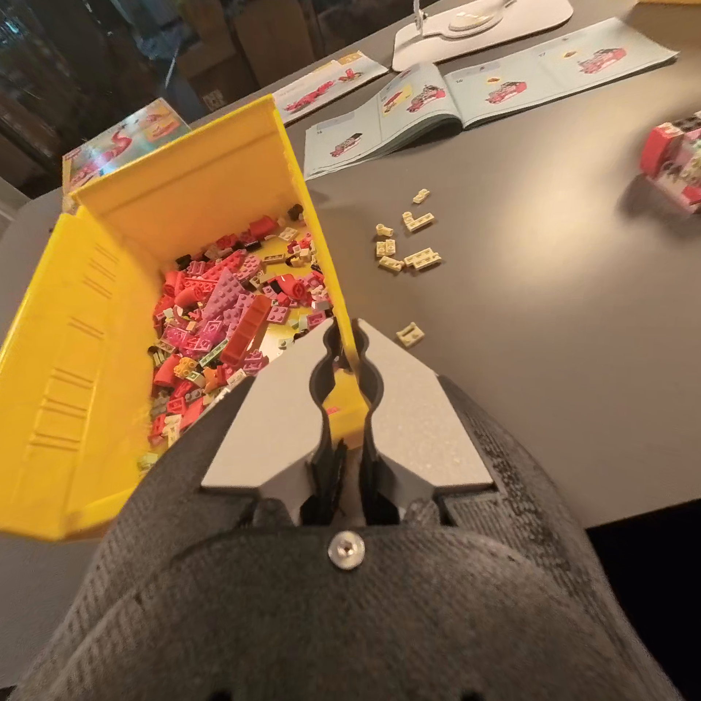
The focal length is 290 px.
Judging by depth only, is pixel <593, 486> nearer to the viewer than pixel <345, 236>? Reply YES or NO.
YES
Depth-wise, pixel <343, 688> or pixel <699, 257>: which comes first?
pixel <343, 688>
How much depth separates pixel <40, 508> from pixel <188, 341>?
about 105mm
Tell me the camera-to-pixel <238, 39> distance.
about 2138mm
